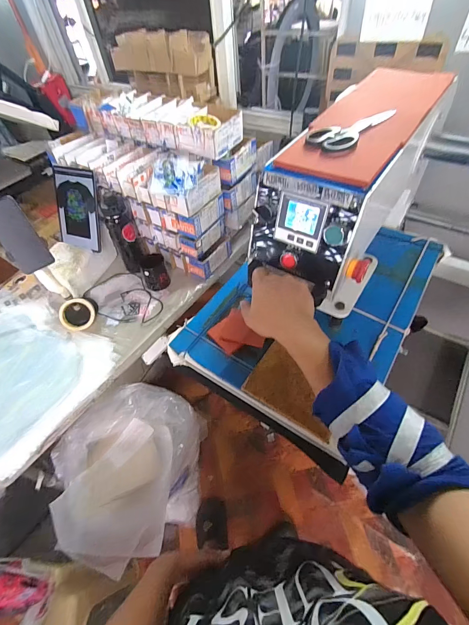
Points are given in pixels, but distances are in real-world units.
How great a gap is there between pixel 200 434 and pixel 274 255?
0.926 metres

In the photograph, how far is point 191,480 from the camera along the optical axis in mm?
1314

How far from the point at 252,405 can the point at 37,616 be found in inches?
30.69

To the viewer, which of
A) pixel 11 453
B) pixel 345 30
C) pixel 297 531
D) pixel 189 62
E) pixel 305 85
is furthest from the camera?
pixel 305 85

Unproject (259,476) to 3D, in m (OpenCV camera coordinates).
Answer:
(0.110, 0.731, 1.350)

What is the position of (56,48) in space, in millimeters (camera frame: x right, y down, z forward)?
(-928, -1377, 1580)

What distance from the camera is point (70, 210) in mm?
1013

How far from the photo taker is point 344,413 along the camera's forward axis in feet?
1.098

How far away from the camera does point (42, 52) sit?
1555 millimetres

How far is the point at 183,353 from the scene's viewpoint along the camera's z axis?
25.13 inches

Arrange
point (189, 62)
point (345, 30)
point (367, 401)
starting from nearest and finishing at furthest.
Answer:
point (367, 401)
point (345, 30)
point (189, 62)

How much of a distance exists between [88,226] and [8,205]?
0.315 meters

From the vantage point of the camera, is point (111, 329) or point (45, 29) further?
point (45, 29)

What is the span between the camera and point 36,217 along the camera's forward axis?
149.2 cm

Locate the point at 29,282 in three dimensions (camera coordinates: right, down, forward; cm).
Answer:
(-75.7, -11.1, 111.5)

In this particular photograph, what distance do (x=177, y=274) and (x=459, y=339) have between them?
2.786 ft

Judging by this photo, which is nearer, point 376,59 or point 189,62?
point 376,59

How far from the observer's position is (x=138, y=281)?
1.071 metres

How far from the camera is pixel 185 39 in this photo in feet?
3.458

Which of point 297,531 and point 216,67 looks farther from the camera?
point 297,531

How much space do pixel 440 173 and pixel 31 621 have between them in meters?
1.820

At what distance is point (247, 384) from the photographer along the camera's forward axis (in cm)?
56.2

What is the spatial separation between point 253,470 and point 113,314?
3.063 feet
